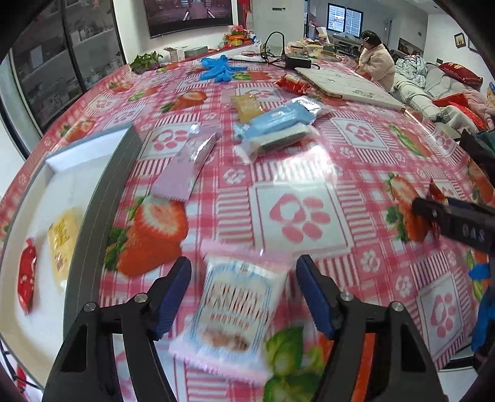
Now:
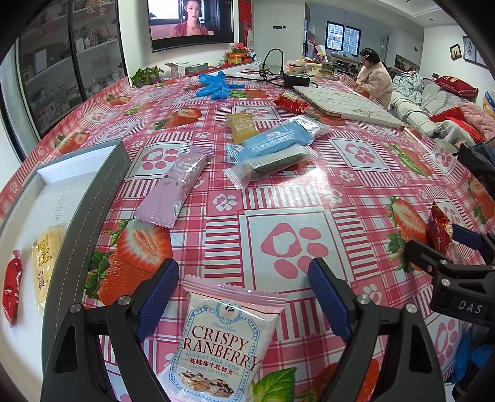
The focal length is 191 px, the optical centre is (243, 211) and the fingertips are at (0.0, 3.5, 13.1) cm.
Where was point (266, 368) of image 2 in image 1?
[276, 324]
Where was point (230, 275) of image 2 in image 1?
[242, 239]
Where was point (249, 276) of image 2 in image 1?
[259, 240]
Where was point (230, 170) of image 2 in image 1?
[239, 147]
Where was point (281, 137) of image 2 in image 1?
[285, 117]
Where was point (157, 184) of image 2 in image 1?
[170, 162]
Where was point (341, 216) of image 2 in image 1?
[341, 188]
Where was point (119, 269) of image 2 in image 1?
[137, 241]
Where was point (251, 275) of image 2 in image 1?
[261, 238]
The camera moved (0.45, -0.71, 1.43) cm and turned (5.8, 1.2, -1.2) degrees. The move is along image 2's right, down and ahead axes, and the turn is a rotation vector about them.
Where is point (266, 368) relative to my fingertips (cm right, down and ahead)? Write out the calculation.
Same point in image 1: (276, 324)
Lens distortion: too large to triangulate
Depth ≈ 7.7 cm
Right of the camera ≈ 1.3 cm
Down from the camera ≈ 8.5 cm
From the fingertips = (right, down, depth) − fingertips = (1.3, 8.5, 7.7) − (0.0, 3.5, 13.1) = (1.3, 5.0, -5.4) cm
Between the fingers? no
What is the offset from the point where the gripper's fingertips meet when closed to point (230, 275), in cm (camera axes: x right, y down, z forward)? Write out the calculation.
Same point in image 1: (242, 239)
Lens distortion: too large to triangulate
Depth ≈ 11.5 cm
Right of the camera = (x − centre x) × depth ÷ focal length = (230 − 243) × 11.5 ÷ 191 = -0.8 cm
Down from the camera = (y − centre y) × depth ÷ focal length = (275 − 211) × 11.5 ÷ 191 = 3.9 cm
From the fingertips = (right, down, depth) − fingertips = (-0.8, 3.9, 11.5) − (0.0, 3.5, 13.1) = (-0.8, 0.4, -1.6) cm
Between the fingers? yes
